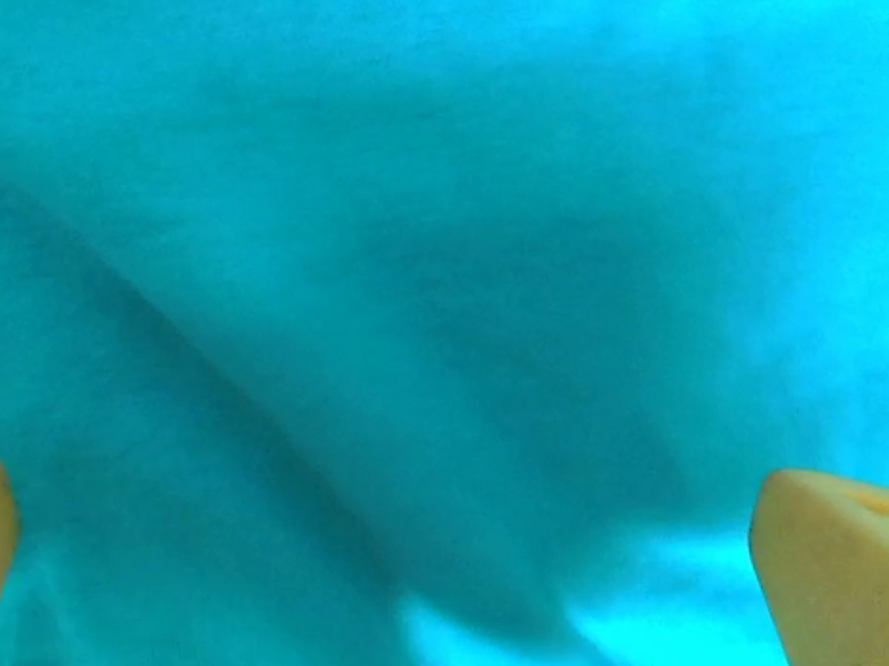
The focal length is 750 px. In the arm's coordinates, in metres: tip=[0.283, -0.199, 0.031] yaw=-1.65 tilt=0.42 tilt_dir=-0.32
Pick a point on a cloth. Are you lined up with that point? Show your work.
Cloth: pixel (387, 183)
Going straight down, the gripper lands at: (375, 468)
Offset right in the image ≈ 0.001 m
Offset up in the image ≈ 0.040 m
Image right, in the arm's axes = (cos(yaw), sin(yaw)) = (cos(-1.65), sin(-1.65)) = (-0.079, -0.997)
Image up, in the arm's axes = (-sin(yaw), cos(yaw)) = (0.997, -0.079)
Move = offset right · image right + offset up · image up = 0.001 · (-0.079, -0.997) + 0.040 · (0.997, -0.079) = (0.040, -0.004) m
New position = tip + move = (0.283, -0.199) + (0.040, -0.004) = (0.323, -0.203) m
Distance to move = √(0.040² + (-0.004)²) = 0.040 m
Lined up (within 0.02 m)? 0.040 ≥ 0.02, so no
